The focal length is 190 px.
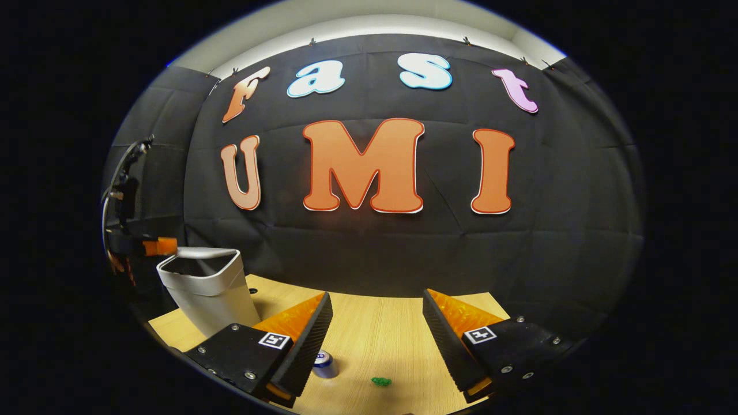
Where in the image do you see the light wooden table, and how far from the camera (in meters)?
[375,335], 0.440 meters

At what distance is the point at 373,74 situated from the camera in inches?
19.44

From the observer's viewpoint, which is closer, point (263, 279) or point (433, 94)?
point (433, 94)

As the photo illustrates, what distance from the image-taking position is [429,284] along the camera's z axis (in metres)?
0.611

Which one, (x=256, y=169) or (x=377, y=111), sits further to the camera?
(x=256, y=169)

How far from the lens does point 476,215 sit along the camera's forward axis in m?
0.531

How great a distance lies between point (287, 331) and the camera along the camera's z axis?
3.18 inches

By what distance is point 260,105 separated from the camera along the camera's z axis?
562mm

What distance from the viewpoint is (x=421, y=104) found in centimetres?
49.2

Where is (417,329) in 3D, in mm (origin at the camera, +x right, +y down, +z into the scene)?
(150, 420, 459)

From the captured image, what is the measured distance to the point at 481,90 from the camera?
446mm

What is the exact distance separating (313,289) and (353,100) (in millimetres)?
849

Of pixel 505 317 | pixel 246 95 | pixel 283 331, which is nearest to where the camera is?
pixel 283 331

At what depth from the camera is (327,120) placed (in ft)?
1.747

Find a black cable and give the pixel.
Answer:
(117, 184)

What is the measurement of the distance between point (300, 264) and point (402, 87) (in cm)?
83.7

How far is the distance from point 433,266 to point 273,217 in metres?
0.619

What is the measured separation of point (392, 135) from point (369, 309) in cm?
67.2

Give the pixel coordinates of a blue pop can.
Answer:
(324, 364)

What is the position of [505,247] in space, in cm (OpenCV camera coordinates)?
(50.2, 14.7, 53.6)

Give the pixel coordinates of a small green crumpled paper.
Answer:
[380, 381]

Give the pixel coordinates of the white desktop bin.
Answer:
(210, 291)
